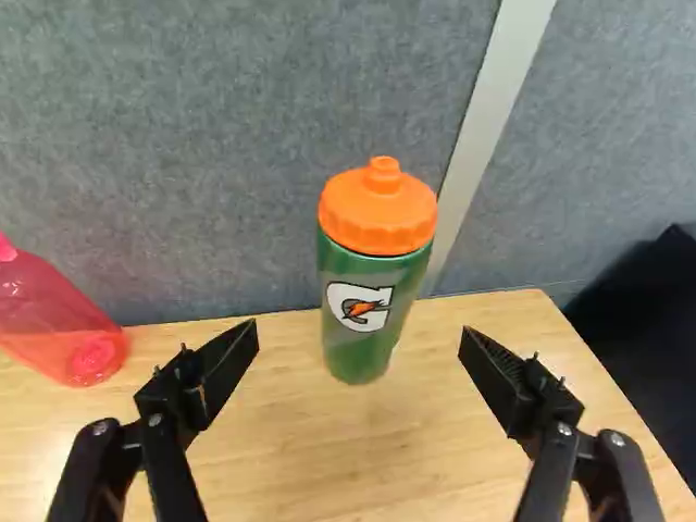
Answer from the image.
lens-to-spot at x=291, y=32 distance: 16.3 cm
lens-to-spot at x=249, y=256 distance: 29.1 cm
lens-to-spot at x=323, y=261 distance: 16.0 cm
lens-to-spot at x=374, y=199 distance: 13.5 cm
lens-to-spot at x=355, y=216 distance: 13.1 cm
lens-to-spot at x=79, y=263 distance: 25.8 cm
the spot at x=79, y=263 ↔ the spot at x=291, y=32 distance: 29.8 cm
